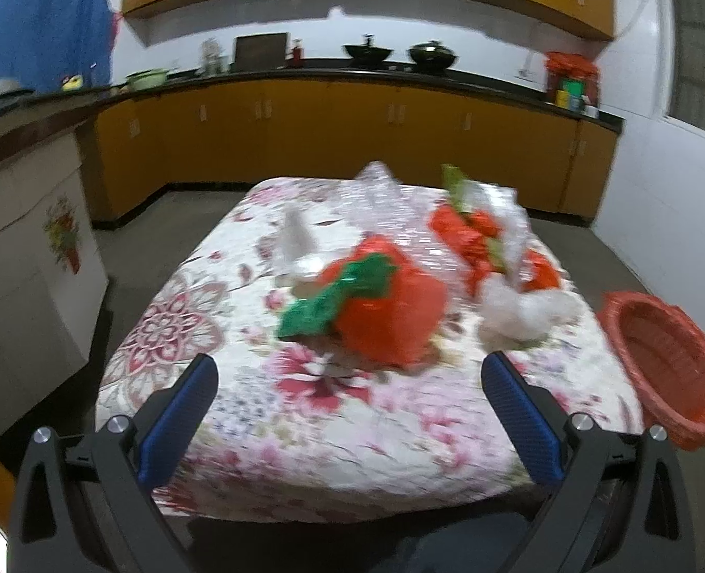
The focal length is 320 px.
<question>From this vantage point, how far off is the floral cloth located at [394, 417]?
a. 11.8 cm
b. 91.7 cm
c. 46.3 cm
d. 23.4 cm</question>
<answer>d. 23.4 cm</answer>
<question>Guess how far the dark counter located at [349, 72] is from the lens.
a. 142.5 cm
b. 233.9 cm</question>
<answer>a. 142.5 cm</answer>
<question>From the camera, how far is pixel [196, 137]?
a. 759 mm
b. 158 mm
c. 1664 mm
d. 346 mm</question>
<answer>c. 1664 mm</answer>
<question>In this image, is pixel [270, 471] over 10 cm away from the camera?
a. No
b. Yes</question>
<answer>b. Yes</answer>
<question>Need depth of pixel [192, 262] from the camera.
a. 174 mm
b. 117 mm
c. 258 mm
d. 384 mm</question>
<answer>d. 384 mm</answer>
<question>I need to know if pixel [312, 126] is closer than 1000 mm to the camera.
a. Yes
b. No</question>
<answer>b. No</answer>
